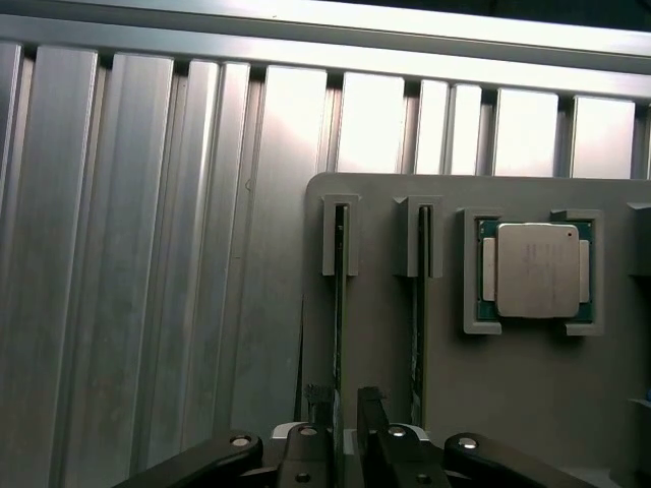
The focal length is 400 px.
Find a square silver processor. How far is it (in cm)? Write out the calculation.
Location: (539, 263)
Endpoints: (538, 224), (538, 317)
Apparent size = 317 - 224 = 93 px
Real size: about 4.2 cm
Depth = focal length * real size / apparent size = 400 * 4.2 / 93 = 18.1 cm
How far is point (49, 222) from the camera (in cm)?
20.4
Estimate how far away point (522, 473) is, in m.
0.088
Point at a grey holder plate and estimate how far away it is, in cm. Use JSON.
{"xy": [539, 388], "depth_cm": 19.2}
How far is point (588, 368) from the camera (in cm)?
19.2
